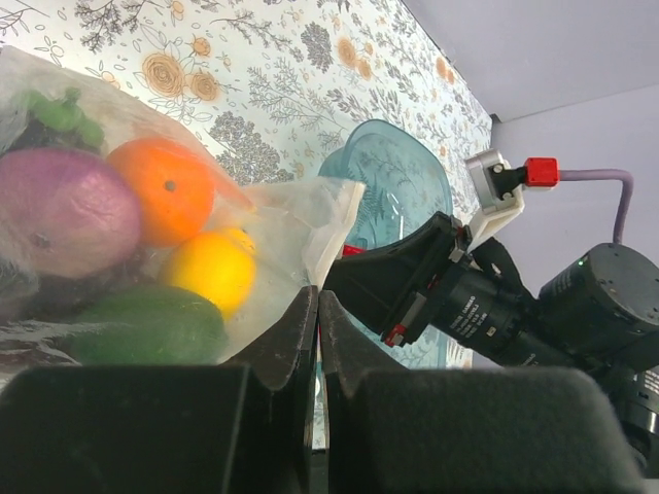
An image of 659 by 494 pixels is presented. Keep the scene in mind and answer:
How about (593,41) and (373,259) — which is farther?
(593,41)

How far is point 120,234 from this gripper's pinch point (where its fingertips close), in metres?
0.142

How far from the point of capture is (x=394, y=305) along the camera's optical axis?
300 millimetres

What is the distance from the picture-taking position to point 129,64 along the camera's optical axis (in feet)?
1.123

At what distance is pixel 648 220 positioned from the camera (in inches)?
28.78

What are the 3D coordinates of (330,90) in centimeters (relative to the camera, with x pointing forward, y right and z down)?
(53.1, 1.1, -21.2)

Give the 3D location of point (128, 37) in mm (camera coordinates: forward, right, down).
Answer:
(343, -166, -183)

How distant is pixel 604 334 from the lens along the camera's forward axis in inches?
9.47

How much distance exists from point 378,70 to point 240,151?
306 millimetres

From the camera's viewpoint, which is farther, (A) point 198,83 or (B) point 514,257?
(B) point 514,257

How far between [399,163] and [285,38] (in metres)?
0.261

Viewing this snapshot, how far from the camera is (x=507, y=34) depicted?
734 millimetres

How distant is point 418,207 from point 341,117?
22.2 cm

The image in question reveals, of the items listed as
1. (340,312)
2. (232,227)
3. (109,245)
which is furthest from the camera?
(232,227)

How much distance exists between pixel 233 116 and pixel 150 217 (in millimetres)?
211

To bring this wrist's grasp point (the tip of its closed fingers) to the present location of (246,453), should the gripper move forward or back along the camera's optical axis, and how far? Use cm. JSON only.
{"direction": "back", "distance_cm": 11.5}

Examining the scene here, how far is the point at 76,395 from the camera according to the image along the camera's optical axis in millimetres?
32

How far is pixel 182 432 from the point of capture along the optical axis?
31 millimetres

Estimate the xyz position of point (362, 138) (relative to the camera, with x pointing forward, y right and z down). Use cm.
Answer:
(45.8, 4.7, -12.8)

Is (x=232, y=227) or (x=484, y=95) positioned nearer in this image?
(x=232, y=227)

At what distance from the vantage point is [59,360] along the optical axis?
8.99 inches

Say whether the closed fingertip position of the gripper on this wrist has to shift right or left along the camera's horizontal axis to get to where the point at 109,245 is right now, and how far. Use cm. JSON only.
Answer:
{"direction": "left", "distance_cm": 11.9}

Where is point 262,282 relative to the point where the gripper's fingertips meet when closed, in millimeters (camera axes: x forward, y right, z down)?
(120, -38, 3)

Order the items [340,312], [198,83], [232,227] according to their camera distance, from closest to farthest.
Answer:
[340,312] → [232,227] → [198,83]

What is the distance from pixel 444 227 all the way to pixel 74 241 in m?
0.229

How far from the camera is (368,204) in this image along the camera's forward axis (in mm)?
582

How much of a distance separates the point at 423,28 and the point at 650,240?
0.564m
